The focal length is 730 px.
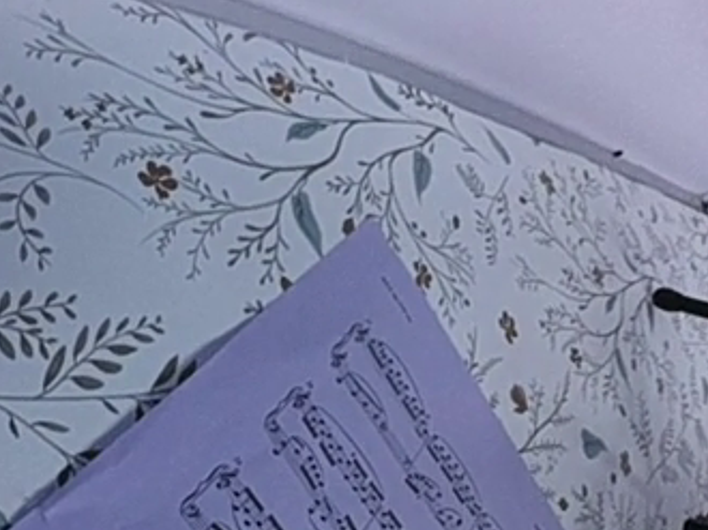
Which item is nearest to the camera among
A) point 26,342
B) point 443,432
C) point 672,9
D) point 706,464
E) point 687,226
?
point 26,342

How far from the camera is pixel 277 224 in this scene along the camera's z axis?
291mm

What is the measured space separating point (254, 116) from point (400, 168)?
9.2 cm

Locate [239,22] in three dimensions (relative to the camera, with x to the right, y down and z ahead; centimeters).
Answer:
(-5.2, -11.5, 33.1)

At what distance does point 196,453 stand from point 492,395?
0.18 meters

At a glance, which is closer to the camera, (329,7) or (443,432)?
(443,432)

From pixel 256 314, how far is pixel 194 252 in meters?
0.03

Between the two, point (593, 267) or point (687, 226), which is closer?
point (593, 267)

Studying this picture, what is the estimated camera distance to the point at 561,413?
0.40 m

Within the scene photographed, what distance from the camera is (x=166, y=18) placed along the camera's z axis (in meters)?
0.29

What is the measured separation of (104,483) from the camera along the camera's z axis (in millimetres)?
199

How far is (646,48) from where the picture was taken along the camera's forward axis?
50.4 cm

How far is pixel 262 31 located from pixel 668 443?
40.6 cm

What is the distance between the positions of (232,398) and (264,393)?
15 millimetres

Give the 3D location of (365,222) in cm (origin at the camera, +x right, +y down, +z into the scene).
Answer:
(0.5, -1.9, 33.2)

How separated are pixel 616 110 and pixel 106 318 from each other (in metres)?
0.50

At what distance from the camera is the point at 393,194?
0.36 metres

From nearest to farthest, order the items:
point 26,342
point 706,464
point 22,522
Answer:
1. point 22,522
2. point 26,342
3. point 706,464

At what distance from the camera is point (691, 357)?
60.4 cm

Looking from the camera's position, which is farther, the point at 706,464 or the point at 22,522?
the point at 706,464

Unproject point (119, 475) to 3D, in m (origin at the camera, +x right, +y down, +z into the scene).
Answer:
(-0.069, 0.063, 0.204)

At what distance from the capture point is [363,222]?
331 millimetres

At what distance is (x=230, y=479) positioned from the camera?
232mm
